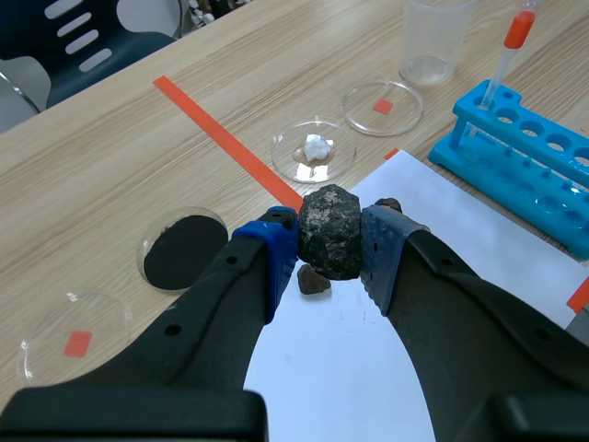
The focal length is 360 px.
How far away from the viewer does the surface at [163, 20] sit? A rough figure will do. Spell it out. One thousand one hundred eighty-three millimetres.
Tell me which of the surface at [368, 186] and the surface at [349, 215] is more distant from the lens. The surface at [368, 186].
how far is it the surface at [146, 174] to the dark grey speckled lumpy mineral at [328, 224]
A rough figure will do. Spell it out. Three hundred twenty-six millimetres.
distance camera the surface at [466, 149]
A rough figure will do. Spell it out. Three hundred fifty-six millimetres.
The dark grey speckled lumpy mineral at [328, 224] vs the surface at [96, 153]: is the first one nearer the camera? Yes.
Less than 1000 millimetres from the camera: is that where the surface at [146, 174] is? Yes.
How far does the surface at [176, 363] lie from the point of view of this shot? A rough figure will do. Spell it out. Sixty-six millimetres.
